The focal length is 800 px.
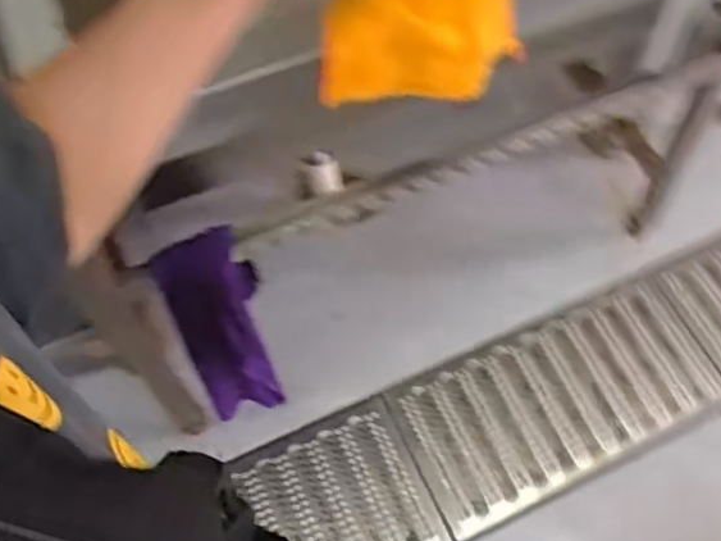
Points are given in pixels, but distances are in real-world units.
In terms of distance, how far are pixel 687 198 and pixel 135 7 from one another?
3.827 ft

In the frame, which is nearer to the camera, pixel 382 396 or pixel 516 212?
pixel 382 396

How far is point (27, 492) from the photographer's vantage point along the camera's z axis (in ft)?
0.790

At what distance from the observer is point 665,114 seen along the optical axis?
1.413 metres

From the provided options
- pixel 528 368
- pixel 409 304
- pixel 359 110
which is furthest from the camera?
pixel 409 304

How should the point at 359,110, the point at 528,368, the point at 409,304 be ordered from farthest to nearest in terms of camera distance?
the point at 409,304, the point at 528,368, the point at 359,110

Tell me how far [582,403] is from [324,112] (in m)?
0.710

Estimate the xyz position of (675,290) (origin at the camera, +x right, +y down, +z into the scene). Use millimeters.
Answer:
(581, 36, 1426)

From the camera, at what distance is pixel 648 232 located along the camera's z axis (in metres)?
1.497

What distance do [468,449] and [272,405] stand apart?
0.337m

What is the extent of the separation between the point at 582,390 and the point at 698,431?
209mm

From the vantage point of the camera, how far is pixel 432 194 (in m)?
1.526

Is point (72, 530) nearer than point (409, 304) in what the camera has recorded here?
Yes

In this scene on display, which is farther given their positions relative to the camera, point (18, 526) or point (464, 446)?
point (464, 446)

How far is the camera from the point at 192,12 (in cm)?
58.8

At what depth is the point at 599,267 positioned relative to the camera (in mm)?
1535

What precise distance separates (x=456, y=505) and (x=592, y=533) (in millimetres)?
224

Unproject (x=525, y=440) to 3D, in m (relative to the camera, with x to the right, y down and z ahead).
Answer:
(0.283, 0.290, 1.345)

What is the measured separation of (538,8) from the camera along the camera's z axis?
88.0 cm

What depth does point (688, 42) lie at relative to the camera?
1.525 metres

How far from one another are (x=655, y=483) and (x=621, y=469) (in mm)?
57

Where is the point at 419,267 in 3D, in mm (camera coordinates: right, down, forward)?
(117, -6, 1568)

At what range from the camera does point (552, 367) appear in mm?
1407
